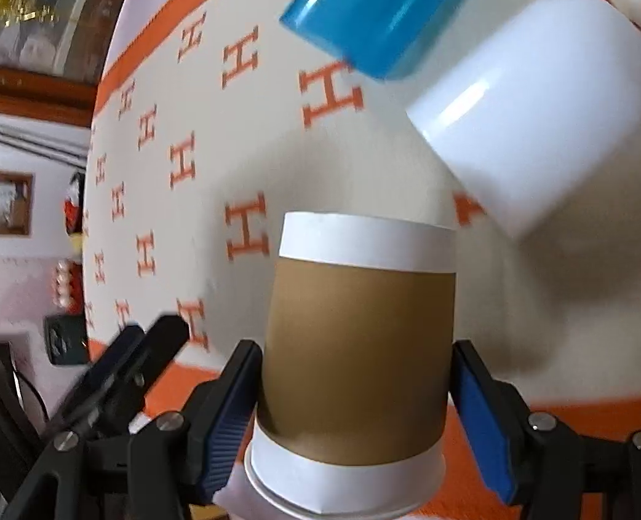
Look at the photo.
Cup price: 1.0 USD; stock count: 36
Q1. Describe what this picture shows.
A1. A black gripper with blue pads holds a brown and white paper cup over a cloth patterned with orange letter H's, with a blue cup and a white cup nearby.

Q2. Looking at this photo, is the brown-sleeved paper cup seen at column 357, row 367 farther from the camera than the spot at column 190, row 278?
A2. Nope

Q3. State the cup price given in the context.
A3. 1.0 USD

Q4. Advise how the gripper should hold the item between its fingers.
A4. Gently, without crushing it.

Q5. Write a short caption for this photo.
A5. Gripper holding a paper cup

